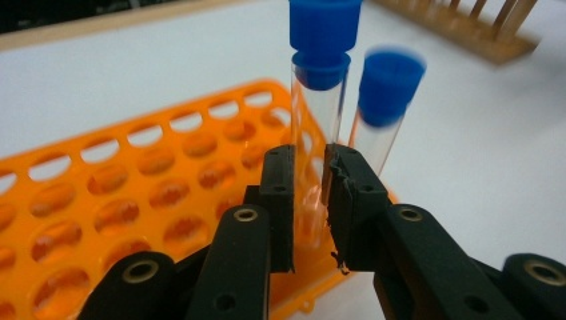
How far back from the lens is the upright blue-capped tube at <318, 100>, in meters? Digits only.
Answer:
0.068
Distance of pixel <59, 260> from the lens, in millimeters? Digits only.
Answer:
108
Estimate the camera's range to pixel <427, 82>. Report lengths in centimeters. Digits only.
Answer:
28.2
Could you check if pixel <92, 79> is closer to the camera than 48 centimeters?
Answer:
yes
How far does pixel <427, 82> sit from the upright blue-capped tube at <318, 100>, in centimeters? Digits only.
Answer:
26.0
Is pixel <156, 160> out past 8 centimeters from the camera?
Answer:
yes
